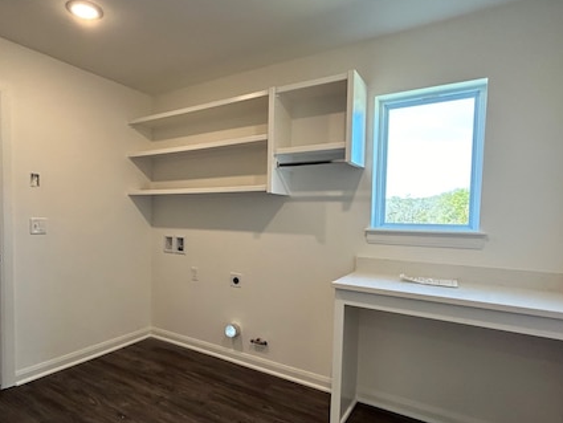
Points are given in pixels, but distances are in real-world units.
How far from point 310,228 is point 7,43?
2515 millimetres

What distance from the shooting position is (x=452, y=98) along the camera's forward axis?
7.70 ft

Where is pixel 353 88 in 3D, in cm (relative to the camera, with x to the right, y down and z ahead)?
(40, -73, 219)

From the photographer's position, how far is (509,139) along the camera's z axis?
2.14 meters

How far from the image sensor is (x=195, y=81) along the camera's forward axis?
3034mm

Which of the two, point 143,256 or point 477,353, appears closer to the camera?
point 477,353

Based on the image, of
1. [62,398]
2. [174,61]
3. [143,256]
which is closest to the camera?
[62,398]

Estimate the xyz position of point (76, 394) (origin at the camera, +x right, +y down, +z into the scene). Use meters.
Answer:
(-1.43, 1.27, 2.09)

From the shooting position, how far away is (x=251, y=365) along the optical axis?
2751mm

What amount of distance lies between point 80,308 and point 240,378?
1468 millimetres

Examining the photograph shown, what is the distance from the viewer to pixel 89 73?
2.74 m

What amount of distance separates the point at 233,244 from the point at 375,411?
1.58 meters

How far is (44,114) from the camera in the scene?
2400 mm

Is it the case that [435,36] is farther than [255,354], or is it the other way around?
[255,354]

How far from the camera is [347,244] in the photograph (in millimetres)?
2468

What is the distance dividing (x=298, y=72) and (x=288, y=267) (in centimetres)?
147

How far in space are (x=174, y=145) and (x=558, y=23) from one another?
272 centimetres

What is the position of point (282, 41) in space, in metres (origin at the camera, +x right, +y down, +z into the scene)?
(-0.02, -1.14, 2.43)

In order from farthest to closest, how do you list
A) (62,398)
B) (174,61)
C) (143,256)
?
1. (143,256)
2. (174,61)
3. (62,398)

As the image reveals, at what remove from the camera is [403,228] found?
2333 mm

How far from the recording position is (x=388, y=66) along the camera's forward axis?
241 cm

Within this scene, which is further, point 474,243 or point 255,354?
point 255,354

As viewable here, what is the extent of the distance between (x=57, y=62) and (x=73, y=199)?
3.48 ft
